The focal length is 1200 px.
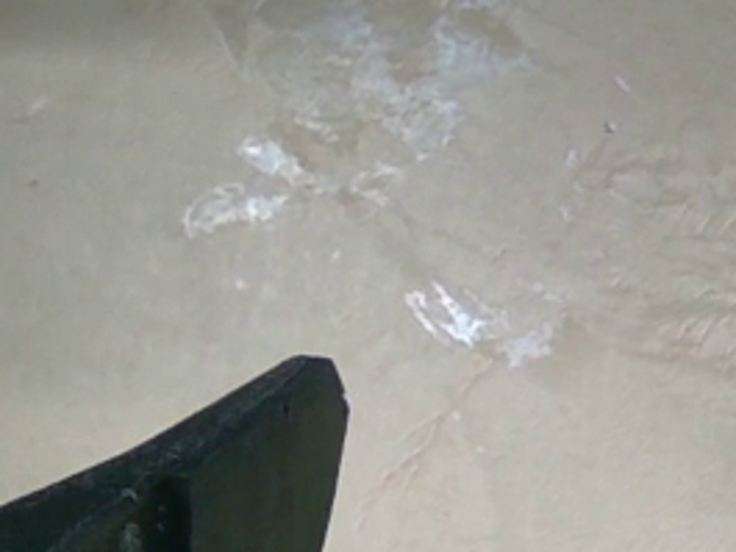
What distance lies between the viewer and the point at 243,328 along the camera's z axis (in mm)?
379

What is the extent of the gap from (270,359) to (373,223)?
5.1 cm

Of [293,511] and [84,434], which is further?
[84,434]

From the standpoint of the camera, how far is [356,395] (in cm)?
36.5

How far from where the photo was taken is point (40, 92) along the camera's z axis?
405mm

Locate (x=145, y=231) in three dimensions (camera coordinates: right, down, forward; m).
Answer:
(-0.064, -0.014, 0.391)

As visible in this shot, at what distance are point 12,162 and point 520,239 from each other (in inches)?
6.45

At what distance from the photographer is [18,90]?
0.408 meters

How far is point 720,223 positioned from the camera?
325mm

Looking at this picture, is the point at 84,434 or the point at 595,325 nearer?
the point at 595,325

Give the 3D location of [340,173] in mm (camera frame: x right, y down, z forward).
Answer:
(-6, -30, 368)

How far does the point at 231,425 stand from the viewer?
124 millimetres

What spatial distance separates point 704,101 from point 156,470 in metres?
0.250

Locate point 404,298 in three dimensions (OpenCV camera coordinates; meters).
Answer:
(0.012, 0.006, 0.360)

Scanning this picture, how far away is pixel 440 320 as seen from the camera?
35.6cm

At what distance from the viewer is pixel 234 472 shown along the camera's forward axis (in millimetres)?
120

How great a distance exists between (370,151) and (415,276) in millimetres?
39

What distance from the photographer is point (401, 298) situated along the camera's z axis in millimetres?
360

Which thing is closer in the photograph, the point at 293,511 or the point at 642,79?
the point at 293,511

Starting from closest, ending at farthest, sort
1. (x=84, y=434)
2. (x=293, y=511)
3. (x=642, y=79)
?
(x=293, y=511), (x=642, y=79), (x=84, y=434)

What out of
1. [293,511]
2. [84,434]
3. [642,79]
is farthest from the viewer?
[84,434]

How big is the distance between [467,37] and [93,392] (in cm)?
15.8

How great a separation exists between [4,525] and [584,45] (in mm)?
267
